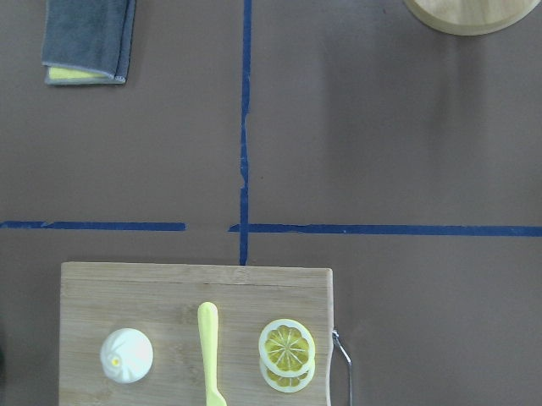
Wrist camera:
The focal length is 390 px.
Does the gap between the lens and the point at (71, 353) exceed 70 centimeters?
no
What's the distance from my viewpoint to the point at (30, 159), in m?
The point at (30, 159) sits about 0.520 meters away.
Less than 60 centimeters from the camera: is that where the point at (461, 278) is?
yes
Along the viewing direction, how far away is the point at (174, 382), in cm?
I'd say 43.8 centimeters.
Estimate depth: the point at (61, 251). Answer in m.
0.502 meters from the camera.
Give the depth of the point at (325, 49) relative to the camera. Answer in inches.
It's roughly 17.2 inches from the lens.
